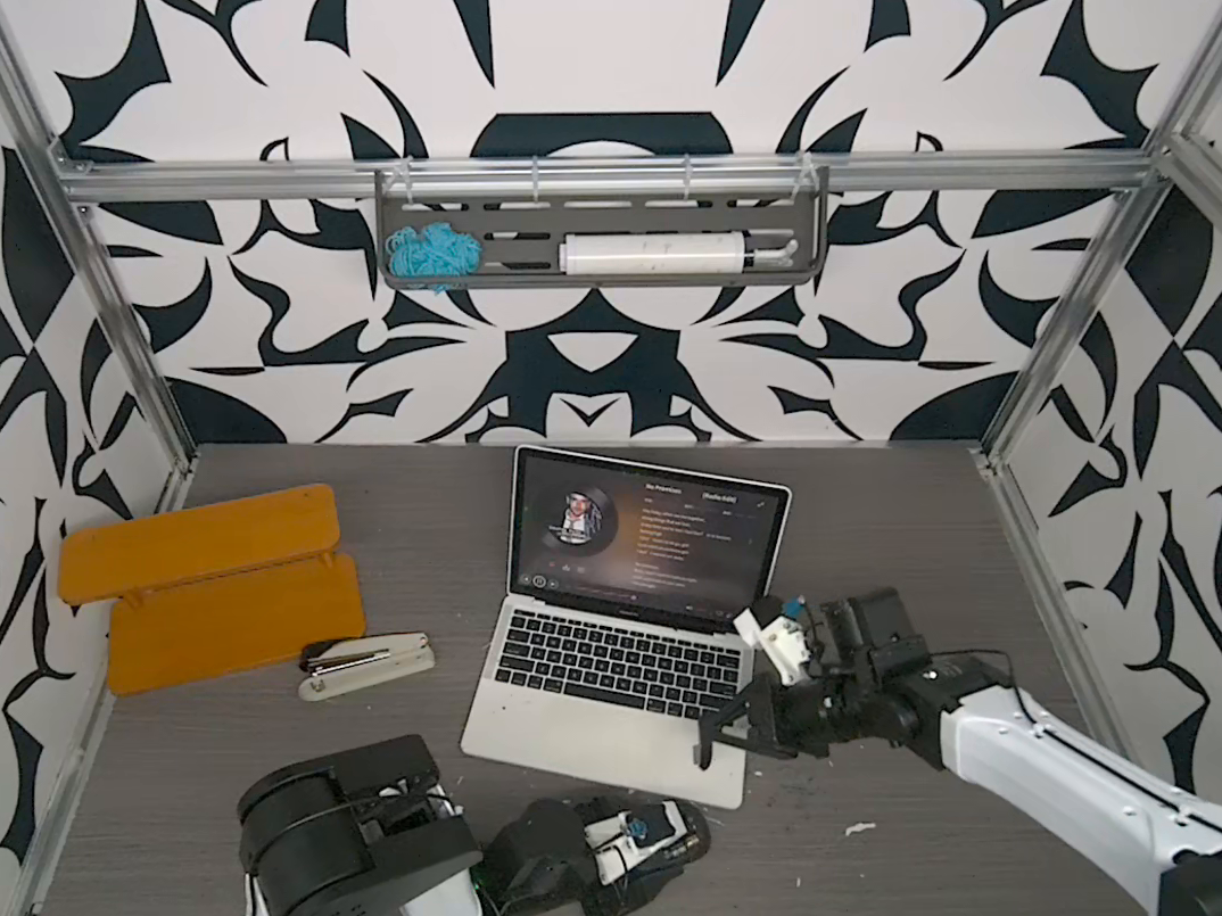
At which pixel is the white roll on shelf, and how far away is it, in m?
(583, 253), 0.907 m
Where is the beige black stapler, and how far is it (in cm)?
(332, 666), 97.7 cm
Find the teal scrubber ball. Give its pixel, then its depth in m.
(436, 253), 0.920 m
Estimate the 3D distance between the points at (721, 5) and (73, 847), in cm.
105.1
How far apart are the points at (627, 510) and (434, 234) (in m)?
0.364
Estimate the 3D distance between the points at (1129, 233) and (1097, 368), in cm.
15.9
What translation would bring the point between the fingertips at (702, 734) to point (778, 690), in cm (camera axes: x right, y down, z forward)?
5.4, -5.5, -6.9
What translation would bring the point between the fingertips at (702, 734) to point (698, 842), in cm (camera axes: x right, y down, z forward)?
0.0, 11.2, 2.4
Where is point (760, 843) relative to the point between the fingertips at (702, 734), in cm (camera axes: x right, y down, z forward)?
6.7, 12.1, 4.5
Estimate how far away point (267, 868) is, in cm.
49.7
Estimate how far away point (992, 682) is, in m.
0.619
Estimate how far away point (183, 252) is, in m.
1.029
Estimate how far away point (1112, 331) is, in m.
1.036
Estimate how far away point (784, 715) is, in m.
0.752
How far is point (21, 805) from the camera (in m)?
0.899
